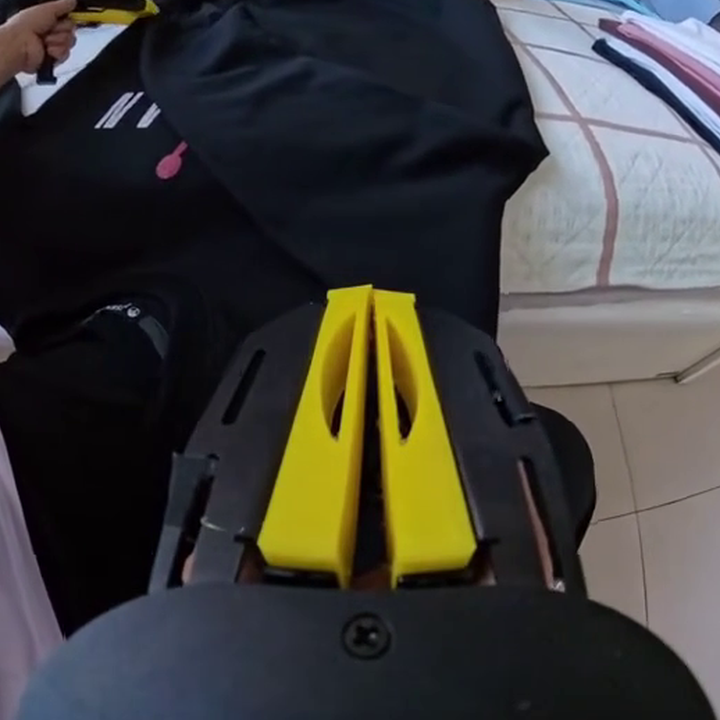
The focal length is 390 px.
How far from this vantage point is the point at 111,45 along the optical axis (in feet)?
0.989

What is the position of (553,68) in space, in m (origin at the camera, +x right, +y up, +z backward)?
(0.210, 0.317, -0.322)

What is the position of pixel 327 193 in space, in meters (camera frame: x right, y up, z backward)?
(-0.021, 0.106, -0.236)

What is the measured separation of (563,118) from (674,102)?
0.209m

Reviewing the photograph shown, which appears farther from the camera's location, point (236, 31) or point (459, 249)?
point (236, 31)

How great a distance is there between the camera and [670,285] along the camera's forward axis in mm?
283

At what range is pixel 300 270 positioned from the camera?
224mm

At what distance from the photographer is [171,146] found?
9.81 inches

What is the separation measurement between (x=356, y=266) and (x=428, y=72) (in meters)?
0.212

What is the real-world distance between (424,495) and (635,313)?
1.165 ft

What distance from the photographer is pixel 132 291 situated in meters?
0.231

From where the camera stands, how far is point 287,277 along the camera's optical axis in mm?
222

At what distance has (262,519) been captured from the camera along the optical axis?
66 mm

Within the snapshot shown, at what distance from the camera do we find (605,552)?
1.972 feet

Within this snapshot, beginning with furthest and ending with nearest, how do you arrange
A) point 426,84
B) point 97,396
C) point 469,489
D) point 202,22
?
1. point 202,22
2. point 426,84
3. point 97,396
4. point 469,489

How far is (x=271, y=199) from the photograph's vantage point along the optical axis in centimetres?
23.7

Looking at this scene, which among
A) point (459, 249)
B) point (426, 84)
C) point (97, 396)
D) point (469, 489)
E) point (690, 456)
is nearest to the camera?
point (469, 489)

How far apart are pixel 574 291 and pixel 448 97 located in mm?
189

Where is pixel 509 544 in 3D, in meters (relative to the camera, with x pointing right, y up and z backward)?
(0.026, -0.032, -0.061)

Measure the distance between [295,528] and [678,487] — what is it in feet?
3.051

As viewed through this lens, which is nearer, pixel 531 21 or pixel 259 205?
pixel 259 205

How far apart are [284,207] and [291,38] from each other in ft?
0.783

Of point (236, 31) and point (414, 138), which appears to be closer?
point (414, 138)
